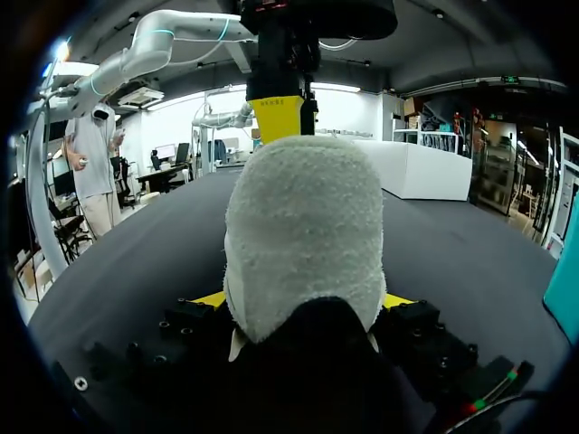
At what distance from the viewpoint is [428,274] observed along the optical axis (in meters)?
0.165

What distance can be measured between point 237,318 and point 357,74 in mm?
5422

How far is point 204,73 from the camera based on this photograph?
3.271 metres

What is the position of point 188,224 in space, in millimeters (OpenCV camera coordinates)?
(-190, 4, 276)

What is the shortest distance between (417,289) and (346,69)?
208.77 inches

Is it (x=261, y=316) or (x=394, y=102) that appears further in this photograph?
(x=394, y=102)

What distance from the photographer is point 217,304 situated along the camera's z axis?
0.088m

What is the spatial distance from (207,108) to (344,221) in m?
2.130

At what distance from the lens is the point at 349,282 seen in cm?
6.8

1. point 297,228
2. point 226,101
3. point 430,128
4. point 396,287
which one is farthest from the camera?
point 226,101

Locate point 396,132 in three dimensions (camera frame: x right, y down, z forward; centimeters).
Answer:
(244.9, -235.4, 413.9)

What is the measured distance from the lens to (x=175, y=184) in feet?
13.613

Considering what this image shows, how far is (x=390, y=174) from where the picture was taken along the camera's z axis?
0.470 m

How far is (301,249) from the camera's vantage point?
0.214ft

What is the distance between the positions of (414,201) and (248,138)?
435.7cm

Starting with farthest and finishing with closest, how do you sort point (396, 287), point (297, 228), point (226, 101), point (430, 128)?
1. point (226, 101)
2. point (430, 128)
3. point (396, 287)
4. point (297, 228)

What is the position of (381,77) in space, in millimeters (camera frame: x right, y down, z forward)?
(2085, -3868, 3646)

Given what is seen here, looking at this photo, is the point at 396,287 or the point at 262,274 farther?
the point at 396,287

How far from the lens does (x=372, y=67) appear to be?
3.479m

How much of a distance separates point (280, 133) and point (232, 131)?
4.636 metres

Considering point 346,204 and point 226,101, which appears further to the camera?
point 226,101

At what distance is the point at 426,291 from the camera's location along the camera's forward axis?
0.467 ft
